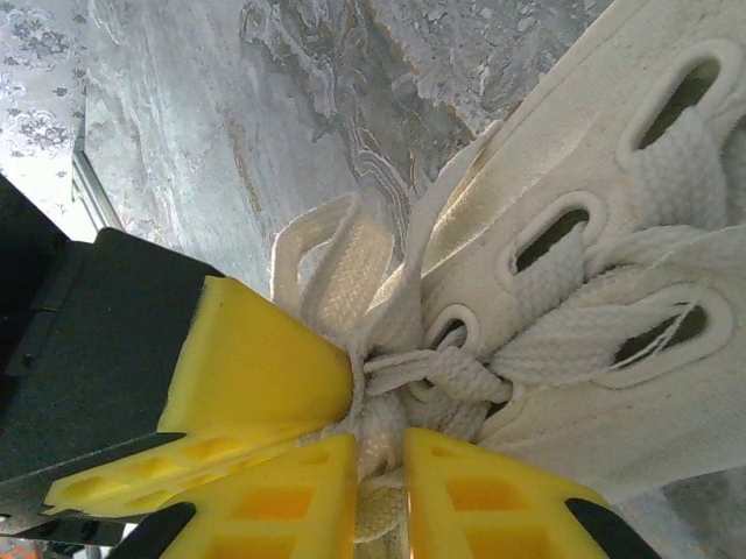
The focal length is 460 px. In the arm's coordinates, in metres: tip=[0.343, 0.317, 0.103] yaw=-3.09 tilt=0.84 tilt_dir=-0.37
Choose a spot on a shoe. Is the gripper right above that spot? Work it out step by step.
Shoe: at (555, 325)
Spot straight below the gripper: (379, 452)
Gap right in the picture ~ 0.029 m
Gap up in the picture ~ 0.029 m
Picture right, in the arm's axes = (cos(yaw), sin(yaw)) = (cos(-3.09), sin(-3.09)) = (-0.999, -0.052)
Picture up, in the arm's axes = (-sin(yaw), cos(yaw)) = (0.052, -0.999)
Move = gap right * picture right + gap up * picture up = 0.029 * (-0.999, -0.052) + 0.029 * (0.052, -0.999) = (-0.027, -0.030) m
Goal = tip + move = (0.343, 0.317) + (-0.027, -0.030) = (0.316, 0.287) m
Length of the move = sqrt((-0.027)**2 + (-0.030)**2) = 0.040 m
Lined up (within 0.02 m)? 0.040 >= 0.02, so no
